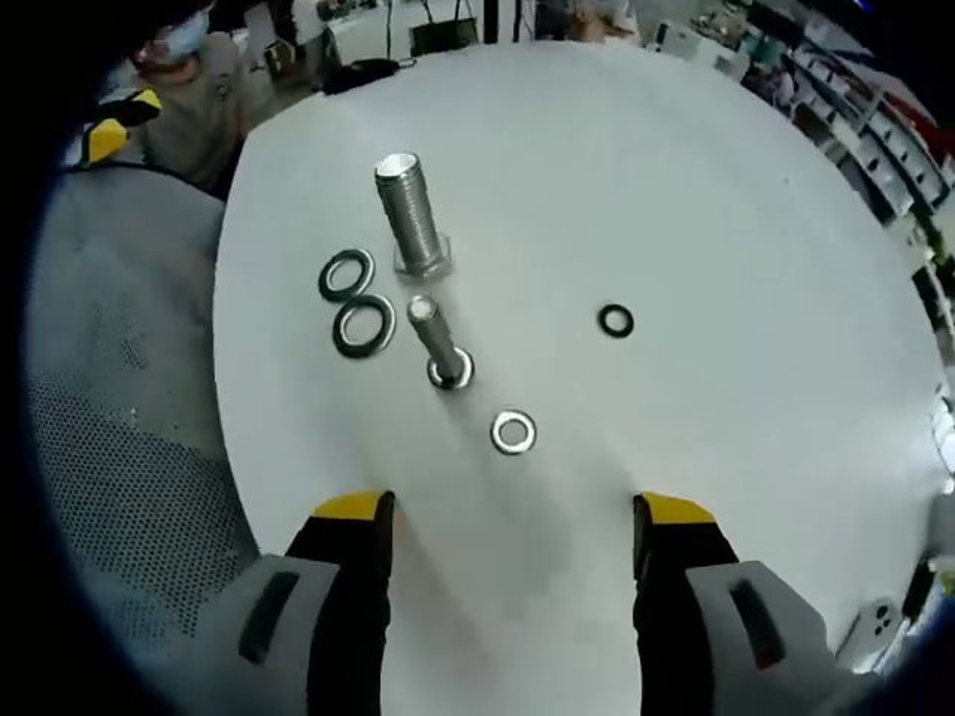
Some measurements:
would the small silver washer @ (509, 416) be more than 5 centimeters across
Reply YES or NO.
=> NO
Camera distance of the small black washer @ (608, 309), in cm? Roughly is fine.
=> roughly 15 centimeters
The small silver washer @ (509, 416) and the small black washer @ (608, 309): distance, in cm? Roughly is fine.
=> roughly 7 centimeters
From this vantage point, how far off is the small silver washer @ (509, 416), in cm? Roughly is fine.
=> roughly 14 centimeters
